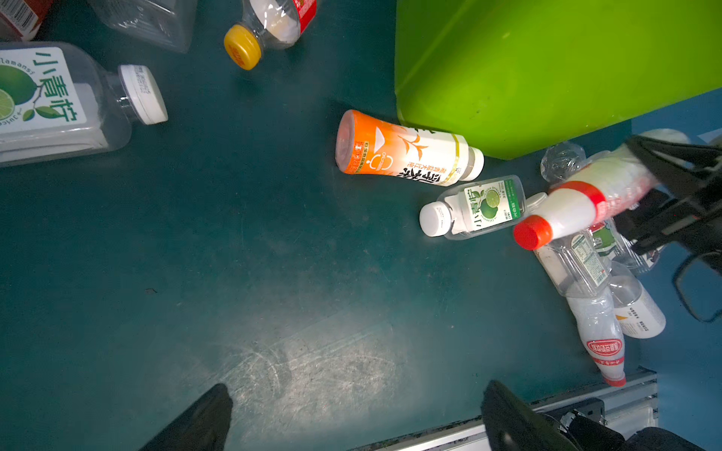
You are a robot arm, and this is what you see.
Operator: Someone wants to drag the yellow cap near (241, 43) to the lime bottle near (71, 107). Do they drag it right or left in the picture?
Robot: left
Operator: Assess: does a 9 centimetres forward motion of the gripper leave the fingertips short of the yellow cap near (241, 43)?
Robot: yes
